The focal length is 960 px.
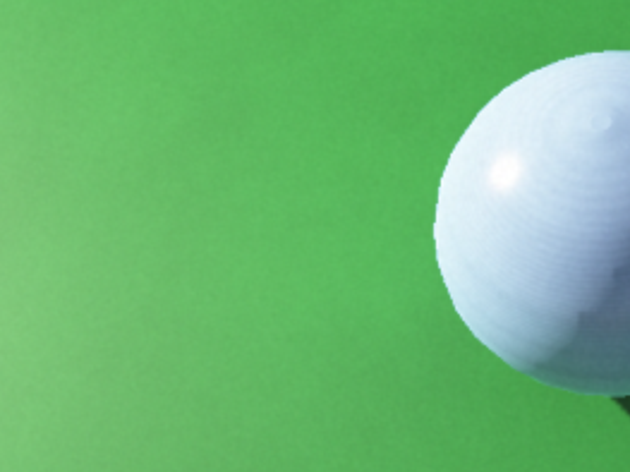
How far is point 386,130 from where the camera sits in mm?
198

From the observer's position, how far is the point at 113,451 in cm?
17.8

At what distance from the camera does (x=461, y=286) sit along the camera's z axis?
0.137 metres

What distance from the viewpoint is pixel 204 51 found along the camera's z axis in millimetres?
226

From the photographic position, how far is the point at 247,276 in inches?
7.46

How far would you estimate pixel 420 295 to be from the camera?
17.6 centimetres

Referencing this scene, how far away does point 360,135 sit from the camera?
200 millimetres

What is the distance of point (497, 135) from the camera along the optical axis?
0.133 metres

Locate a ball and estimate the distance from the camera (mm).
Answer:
[616, 224], 120 mm
